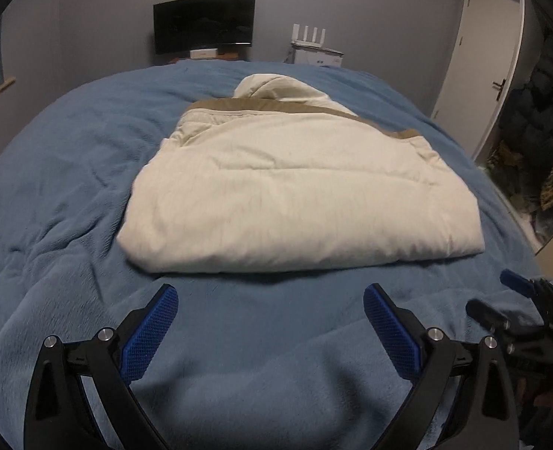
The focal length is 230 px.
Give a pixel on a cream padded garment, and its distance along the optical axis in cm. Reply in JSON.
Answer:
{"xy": [294, 195], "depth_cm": 25.3}

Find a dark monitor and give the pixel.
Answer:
(204,23)

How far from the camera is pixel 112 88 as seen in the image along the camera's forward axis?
598mm

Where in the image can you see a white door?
(483, 65)

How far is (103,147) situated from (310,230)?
17.95 inches

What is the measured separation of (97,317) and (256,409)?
170mm

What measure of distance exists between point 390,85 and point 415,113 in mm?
1612

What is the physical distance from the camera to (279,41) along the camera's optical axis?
135.2 cm

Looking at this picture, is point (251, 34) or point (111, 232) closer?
point (111, 232)

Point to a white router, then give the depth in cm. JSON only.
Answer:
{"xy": [308, 43], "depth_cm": 133.6}

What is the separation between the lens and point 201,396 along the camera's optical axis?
0.141 metres

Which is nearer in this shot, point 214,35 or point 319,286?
point 319,286

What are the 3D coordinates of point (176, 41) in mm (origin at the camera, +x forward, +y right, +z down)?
(1163, -735, -1361)

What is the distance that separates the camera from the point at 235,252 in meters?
0.210

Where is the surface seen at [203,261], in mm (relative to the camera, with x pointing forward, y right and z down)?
(208, -69, 34)

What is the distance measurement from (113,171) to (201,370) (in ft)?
1.157

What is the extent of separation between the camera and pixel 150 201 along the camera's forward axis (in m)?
0.241

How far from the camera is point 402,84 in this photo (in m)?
1.685

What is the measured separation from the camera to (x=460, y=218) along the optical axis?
27.3 centimetres

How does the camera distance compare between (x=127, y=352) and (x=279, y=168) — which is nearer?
(x=127, y=352)

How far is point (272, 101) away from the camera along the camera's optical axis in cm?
36.9

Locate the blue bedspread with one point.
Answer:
(67, 173)
